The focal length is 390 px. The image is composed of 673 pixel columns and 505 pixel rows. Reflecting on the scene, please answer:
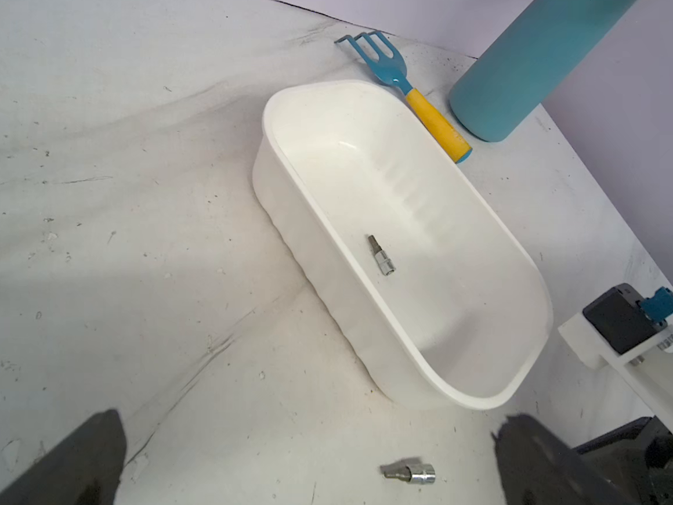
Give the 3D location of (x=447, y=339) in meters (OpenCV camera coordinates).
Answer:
(0.089, 0.065, 0.332)

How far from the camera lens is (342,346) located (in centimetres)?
28.5

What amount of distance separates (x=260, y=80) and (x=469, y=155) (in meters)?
0.28

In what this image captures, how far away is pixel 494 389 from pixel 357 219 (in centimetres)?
16.1

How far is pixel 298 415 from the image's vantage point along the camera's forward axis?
0.817 feet

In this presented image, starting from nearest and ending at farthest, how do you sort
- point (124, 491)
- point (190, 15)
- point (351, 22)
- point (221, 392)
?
point (124, 491) → point (221, 392) → point (190, 15) → point (351, 22)

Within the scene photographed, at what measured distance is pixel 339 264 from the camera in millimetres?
247

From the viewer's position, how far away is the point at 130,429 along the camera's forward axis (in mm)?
204

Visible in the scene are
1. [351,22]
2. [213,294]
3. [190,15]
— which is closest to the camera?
[213,294]

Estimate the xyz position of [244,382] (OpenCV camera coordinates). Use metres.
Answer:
(-0.056, 0.073, 0.241)

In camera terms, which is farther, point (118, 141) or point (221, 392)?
point (118, 141)

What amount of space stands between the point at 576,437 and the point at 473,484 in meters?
0.13

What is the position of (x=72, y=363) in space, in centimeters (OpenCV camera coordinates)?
(-13.9, 5.4, 20.3)

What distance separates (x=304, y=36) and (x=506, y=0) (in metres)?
0.35

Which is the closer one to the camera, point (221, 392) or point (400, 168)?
point (221, 392)

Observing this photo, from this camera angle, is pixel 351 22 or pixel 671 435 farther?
pixel 351 22

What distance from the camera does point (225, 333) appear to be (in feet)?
0.82

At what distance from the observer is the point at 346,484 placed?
24.5cm

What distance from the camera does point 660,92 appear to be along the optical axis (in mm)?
647

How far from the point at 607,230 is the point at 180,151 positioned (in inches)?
23.24

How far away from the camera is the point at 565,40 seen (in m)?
0.43

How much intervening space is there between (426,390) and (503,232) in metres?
0.16

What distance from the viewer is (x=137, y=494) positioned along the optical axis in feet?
0.64
